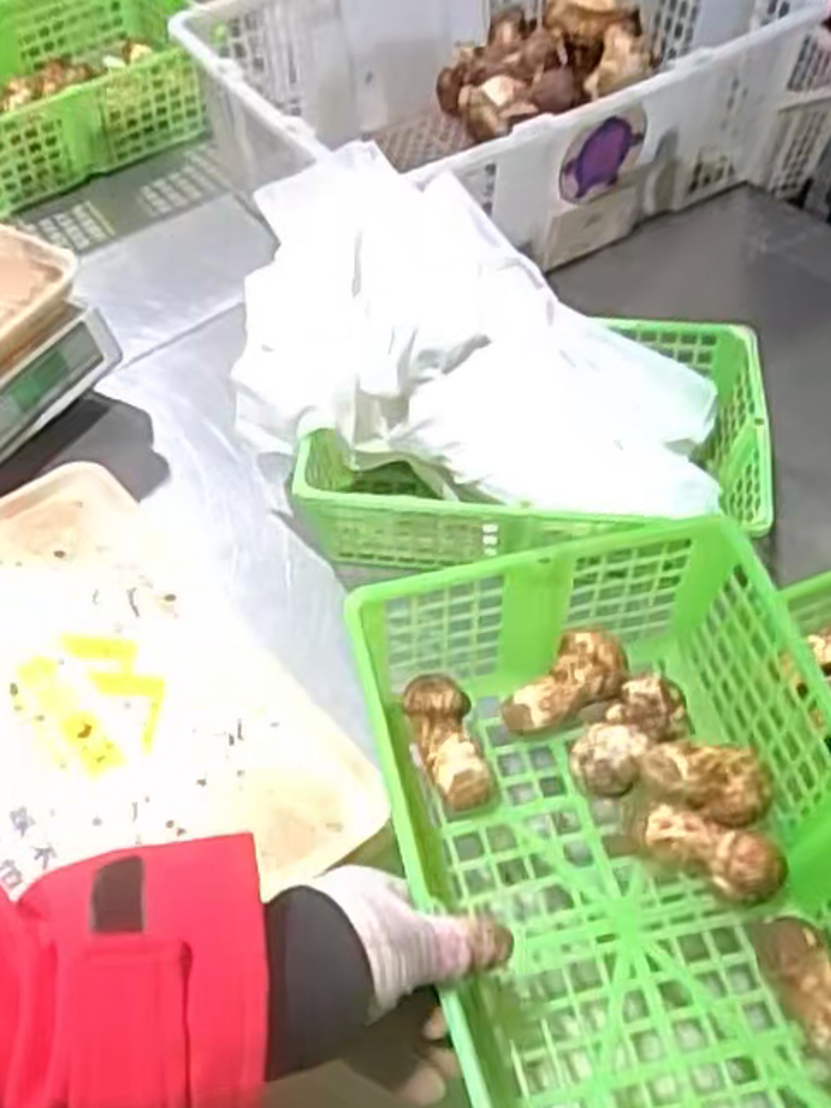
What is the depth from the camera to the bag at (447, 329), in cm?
79.8
